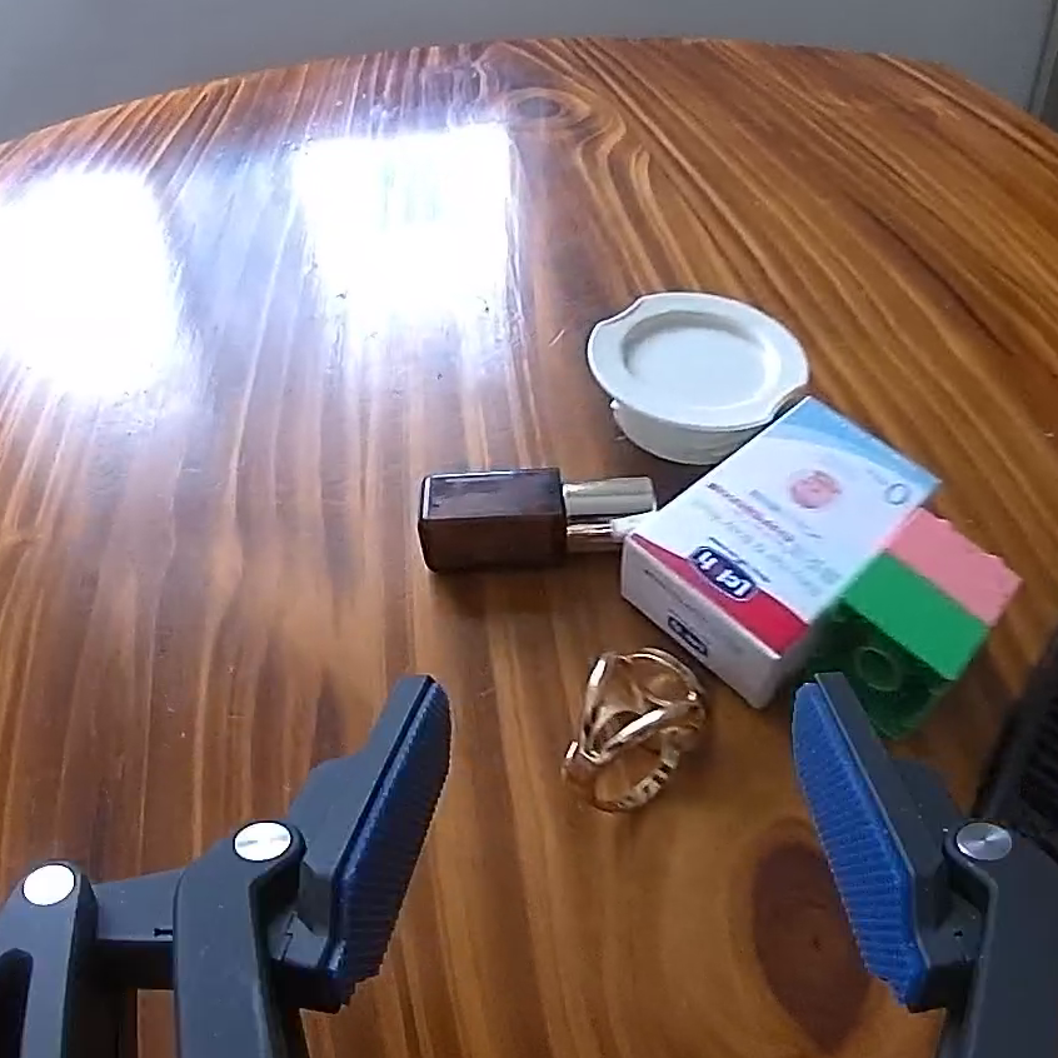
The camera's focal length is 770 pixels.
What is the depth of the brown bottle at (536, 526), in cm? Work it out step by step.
Actual size ≈ 2.4 cm
Edge pixels: (533, 469), (539, 565)
Apparent size = √((539 − 533)² + (565 − 469)²) = 96 px
Depth = focal length × actual size ÷ apparent size = 770 × 2.4 ÷ 96 = 19.2 cm
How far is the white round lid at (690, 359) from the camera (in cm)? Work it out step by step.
Actual size ≈ 6.6 cm
Edge pixels: (588, 343), (806, 379)
Apparent size = √((806 − 588)² + (379 − 343)²) = 221 px
Depth = focal length × actual size ÷ apparent size = 770 × 6.6 ÷ 221 = 23.0 cm
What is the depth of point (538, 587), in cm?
19.4
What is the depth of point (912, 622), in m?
0.154
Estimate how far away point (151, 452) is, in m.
0.220
